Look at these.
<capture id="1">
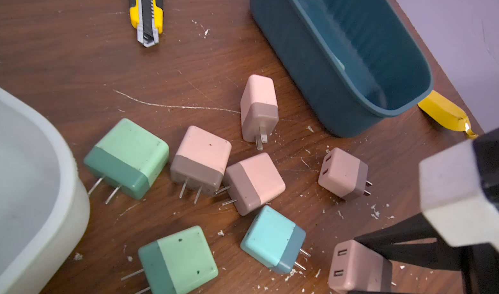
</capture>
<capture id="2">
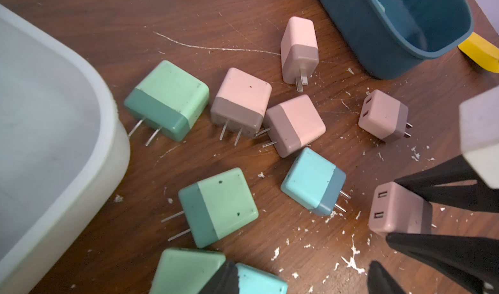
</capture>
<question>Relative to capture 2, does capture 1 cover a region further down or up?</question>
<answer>up</answer>
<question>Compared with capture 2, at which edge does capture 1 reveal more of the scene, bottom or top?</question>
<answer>top</answer>
